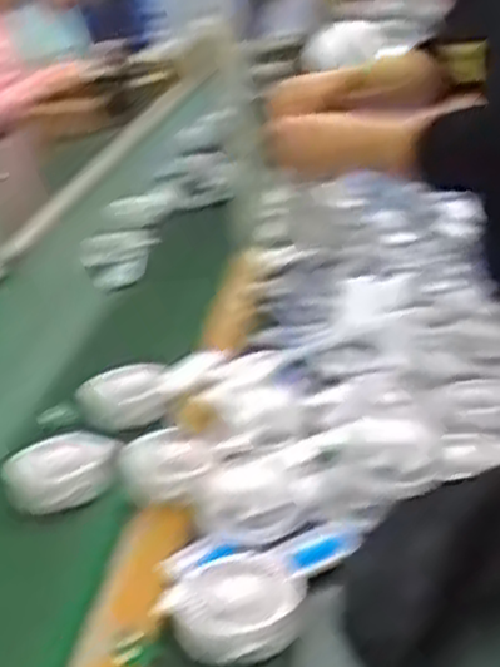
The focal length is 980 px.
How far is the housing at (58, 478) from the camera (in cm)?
92.2
